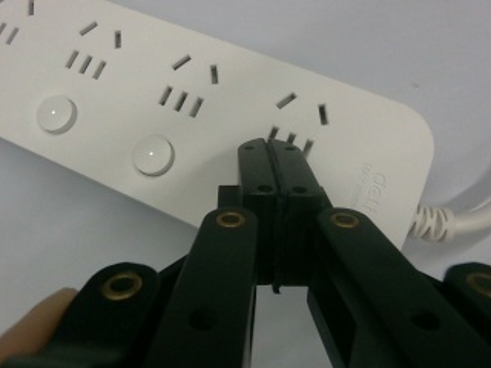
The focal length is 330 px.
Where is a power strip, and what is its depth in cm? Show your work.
Position in the image: (108, 115)
Edges: (141, 200), (199, 34)
Apparent span = √((199 - 141)² + (200 - 34)²) = 176 px
Actual span ≈ 6.8 cm
Depth = focal length · actual span / apparent span = 330 · 6.8 / 176 = 12.8 cm
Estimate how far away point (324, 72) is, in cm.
15.5
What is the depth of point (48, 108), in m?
0.13
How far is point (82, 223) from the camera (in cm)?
14.9
